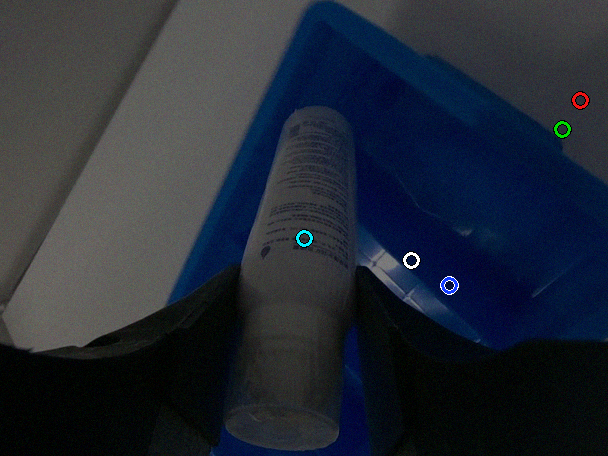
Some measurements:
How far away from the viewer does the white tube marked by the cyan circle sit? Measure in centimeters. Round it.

13 cm

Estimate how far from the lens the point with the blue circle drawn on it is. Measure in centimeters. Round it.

24 cm

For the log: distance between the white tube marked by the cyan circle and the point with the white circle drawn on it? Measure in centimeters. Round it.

14 cm

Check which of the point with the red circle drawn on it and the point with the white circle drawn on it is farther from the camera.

the point with the white circle drawn on it

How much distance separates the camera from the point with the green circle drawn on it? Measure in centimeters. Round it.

21 cm

